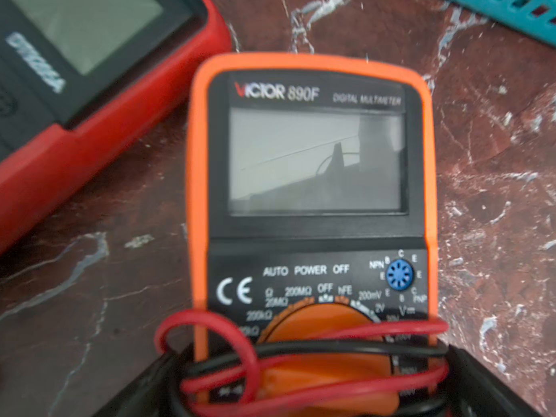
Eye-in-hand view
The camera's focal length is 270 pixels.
Question: How far does the orange multimeter at (311, 160) lie from the point of view of this shot (centimeters)?
Answer: About 8.3 centimeters

Question: Along the optical axis, what's the offset from the spot at pixel (348, 119) to the desk at (554, 218) (centimeters)?
Answer: About 4.4 centimeters

Question: am i right that the spot at pixel (139, 105) is further from camera than the spot at pixel (502, 314)
Answer: No

Question: How much is the distance from the spot at pixel (502, 314) to the orange multimeter at (311, 160) (centimeters)?
Answer: About 12.8 centimeters

Question: What's the camera depth reading for the spot at pixel (545, 309) (centimeters)?
Answer: About 12.3 centimeters

Question: Find the distance between the spot at pixel (141, 202) and the camera. (Unit: centimeters)
Answer: About 12.4 centimeters

Question: In this picture, how far from the camera is the spot at pixel (454, 66) (centimeters)?
Answer: About 13.3 centimeters

